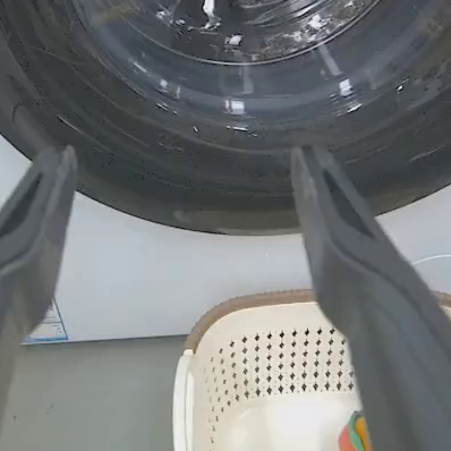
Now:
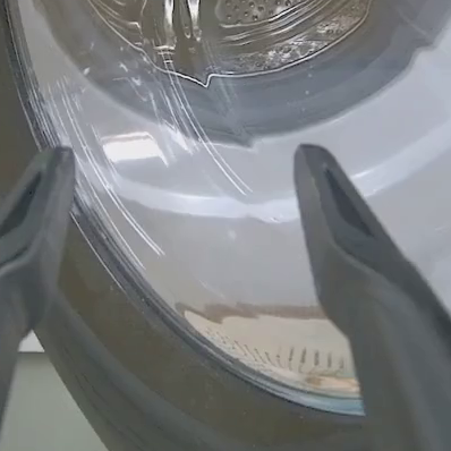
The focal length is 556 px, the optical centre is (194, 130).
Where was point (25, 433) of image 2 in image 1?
[93, 416]
